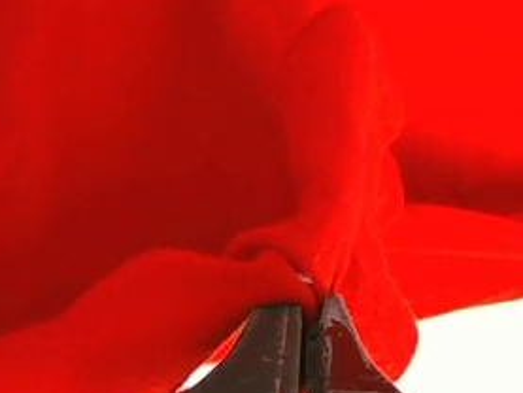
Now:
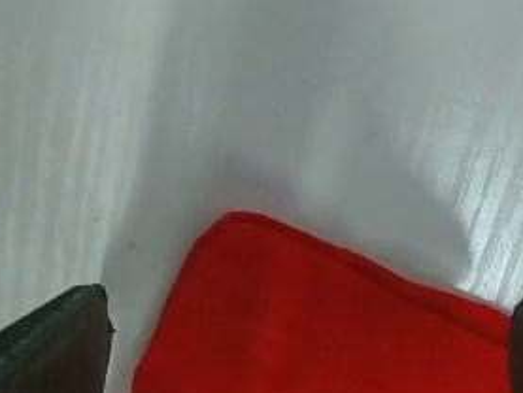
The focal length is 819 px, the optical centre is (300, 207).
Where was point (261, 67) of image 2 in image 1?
out of view
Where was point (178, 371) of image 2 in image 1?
out of view
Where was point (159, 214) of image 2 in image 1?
out of view
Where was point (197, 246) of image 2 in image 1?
out of view
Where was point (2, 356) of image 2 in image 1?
on the gripper
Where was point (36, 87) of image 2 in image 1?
out of view
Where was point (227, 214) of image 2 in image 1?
out of view
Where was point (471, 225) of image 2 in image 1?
out of view
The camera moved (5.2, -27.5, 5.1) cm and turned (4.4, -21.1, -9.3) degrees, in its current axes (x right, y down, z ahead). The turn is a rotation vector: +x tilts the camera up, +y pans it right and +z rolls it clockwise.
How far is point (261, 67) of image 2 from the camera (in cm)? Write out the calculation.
In image 1: out of view, so can't triangulate
Depth by eye ≈ 14.9 cm
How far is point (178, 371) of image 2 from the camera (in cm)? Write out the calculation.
In image 1: out of view, so can't triangulate
Depth by eye ≈ 16.3 cm
